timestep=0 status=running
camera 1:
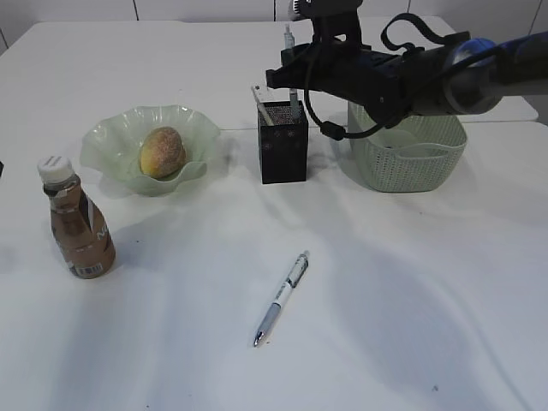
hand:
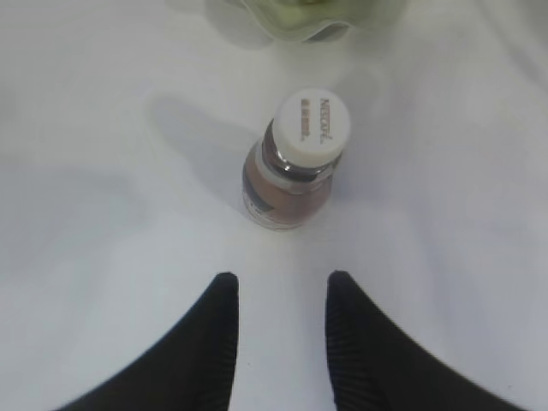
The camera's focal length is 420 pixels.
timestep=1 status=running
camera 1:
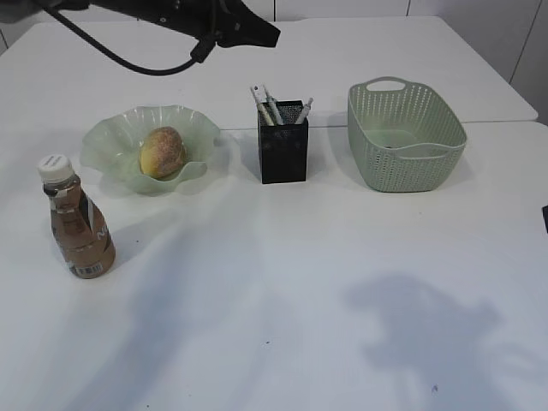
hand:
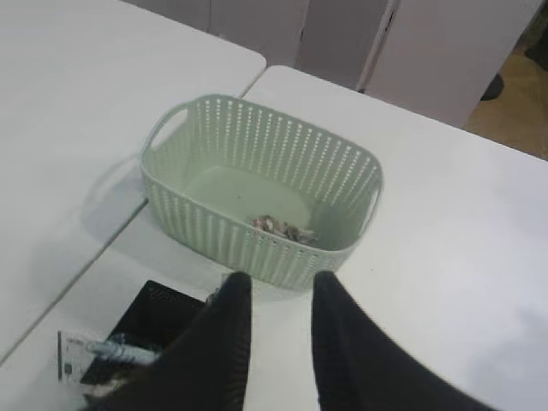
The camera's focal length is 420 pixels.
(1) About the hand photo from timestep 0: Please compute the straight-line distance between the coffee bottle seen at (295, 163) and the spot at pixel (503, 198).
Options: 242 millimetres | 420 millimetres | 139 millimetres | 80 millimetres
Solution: 242 millimetres
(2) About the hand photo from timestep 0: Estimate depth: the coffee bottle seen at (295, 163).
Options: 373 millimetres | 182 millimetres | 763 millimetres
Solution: 182 millimetres
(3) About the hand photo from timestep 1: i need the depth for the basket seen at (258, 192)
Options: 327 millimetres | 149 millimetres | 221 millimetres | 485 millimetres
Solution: 485 millimetres
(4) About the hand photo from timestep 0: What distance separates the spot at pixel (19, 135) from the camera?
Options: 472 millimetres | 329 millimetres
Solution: 329 millimetres
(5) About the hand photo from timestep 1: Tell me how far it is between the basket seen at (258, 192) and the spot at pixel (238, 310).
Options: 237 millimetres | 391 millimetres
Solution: 391 millimetres
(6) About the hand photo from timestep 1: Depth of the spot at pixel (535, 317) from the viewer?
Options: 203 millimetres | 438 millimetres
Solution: 438 millimetres
